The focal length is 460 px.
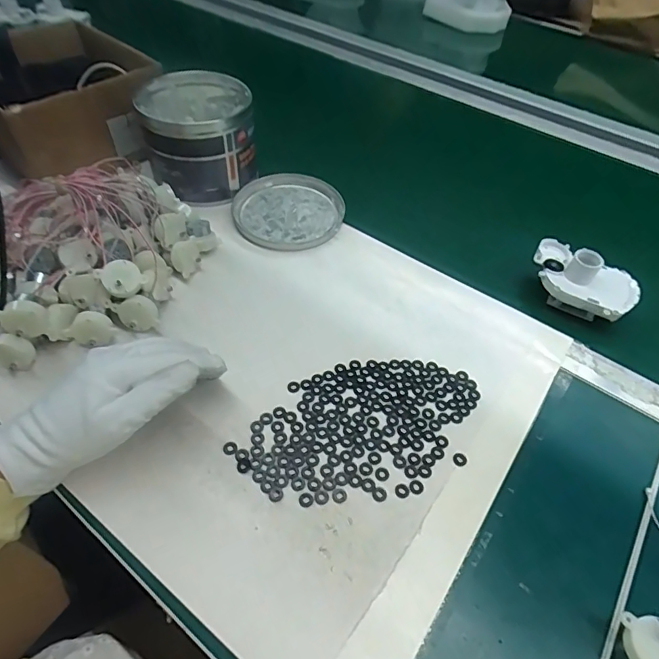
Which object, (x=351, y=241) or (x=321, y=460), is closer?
(x=321, y=460)

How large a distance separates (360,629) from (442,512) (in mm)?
96

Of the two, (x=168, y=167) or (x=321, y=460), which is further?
(x=168, y=167)

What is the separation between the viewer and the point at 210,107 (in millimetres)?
592

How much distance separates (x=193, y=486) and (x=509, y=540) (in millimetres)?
231

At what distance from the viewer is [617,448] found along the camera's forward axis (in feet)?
1.243

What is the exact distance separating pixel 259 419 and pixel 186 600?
134mm

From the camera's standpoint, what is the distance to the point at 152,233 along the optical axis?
0.464 meters

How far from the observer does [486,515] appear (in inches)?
13.27

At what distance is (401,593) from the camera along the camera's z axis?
0.987 feet

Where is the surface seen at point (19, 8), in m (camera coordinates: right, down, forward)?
(-0.525, -0.544, 0.777)

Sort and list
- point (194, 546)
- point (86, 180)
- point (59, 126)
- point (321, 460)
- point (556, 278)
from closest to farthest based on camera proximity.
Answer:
point (194, 546), point (321, 460), point (86, 180), point (556, 278), point (59, 126)

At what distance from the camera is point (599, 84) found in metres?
1.072

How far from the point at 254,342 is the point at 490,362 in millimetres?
222

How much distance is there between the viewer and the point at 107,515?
31.8 cm

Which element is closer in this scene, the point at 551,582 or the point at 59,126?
the point at 551,582

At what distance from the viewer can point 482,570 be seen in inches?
12.35

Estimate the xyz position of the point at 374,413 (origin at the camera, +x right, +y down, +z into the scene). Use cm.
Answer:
(3.8, 7.1, 38.6)

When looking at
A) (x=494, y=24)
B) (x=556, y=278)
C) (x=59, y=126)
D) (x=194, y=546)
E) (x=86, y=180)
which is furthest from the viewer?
(x=494, y=24)

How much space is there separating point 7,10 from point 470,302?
0.939 metres

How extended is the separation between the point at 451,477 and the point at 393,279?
8.27 inches

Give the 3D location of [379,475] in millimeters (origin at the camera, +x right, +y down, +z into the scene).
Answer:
(39, 112, 351)

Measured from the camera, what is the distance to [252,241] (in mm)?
517
